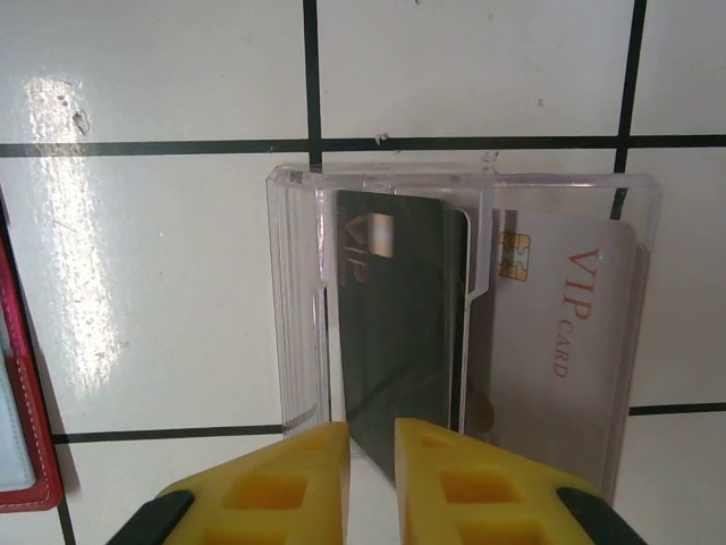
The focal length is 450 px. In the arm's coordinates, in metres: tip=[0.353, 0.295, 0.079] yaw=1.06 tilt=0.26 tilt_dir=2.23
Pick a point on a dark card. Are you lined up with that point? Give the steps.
Dark card: at (397, 319)
Spot straight below the gripper: (357, 368)
Gap right in the picture ≈ 0.009 m
Gap up in the picture ≈ 0.018 m
Picture right, in the arm's axes = (cos(yaw), sin(yaw)) = (cos(1.06), sin(1.06)) = (0.489, 0.872)
Picture up, in the arm's axes = (-sin(yaw), cos(yaw)) = (-0.872, 0.489)
Move = gap right * picture right + gap up * picture up = 0.009 * (0.489, 0.872) + 0.018 * (-0.872, 0.489) = (-0.011, 0.017) m
Goal = tip + move = (0.353, 0.295) + (-0.011, 0.017) = (0.342, 0.312) m
Length of the move = sqrt((-0.011)^2 + 0.017^2) = 0.02025 m
Lined up (within 0.02 m)? 0.02025 >= 0.02, so no
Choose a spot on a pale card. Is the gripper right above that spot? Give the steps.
Pale card: at (556, 342)
Spot straight below the gripper: (357, 368)
Gap right in the picture ≈ 0.044 m
Gap up in the picture ≈ 0.016 m
Picture right, in the arm's axes = (cos(yaw), sin(yaw)) = (cos(1.06), sin(1.06)) = (0.489, 0.872)
Picture up, in the arm's axes = (-sin(yaw), cos(yaw)) = (-0.872, 0.489)
Move = gap right * picture right + gap up * picture up = 0.044 * (0.489, 0.872) + 0.016 * (-0.872, 0.489) = (0.008, 0.046) m
Goal = tip + move = (0.353, 0.295) + (0.008, 0.046) = (0.361, 0.341) m
Length of the move = sqrt(0.008^2 + 0.046^2) = 0.047 m
Lined up (within 0.02 m)? 0.047 >= 0.02, so no
